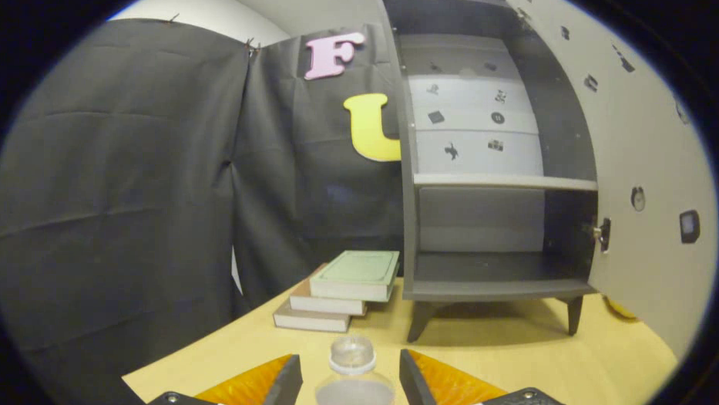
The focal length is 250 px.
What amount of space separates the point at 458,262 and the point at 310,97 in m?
0.934

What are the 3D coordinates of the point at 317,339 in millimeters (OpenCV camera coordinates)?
(-89, 324, 439)

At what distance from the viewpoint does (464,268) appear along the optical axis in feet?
1.576

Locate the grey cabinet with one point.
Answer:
[492, 171]

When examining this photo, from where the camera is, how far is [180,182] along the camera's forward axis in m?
0.750

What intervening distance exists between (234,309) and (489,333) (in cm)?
102.5

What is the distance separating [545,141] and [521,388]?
657 mm

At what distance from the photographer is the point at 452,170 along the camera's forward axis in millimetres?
663

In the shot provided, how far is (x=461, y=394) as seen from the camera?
70 mm

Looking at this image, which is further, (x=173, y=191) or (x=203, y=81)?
(x=203, y=81)

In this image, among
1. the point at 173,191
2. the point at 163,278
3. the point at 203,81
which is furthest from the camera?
the point at 203,81

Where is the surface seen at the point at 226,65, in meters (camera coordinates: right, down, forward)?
(-0.673, -0.860, 0.972)

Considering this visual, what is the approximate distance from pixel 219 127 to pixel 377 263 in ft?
3.119

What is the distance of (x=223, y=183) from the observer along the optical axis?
95.8cm

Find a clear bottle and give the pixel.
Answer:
[355,400]

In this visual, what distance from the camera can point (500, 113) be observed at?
61.2 cm

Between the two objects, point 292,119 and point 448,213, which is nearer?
point 448,213

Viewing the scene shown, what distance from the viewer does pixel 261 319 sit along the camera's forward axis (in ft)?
1.702

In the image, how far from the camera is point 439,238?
63.8 cm
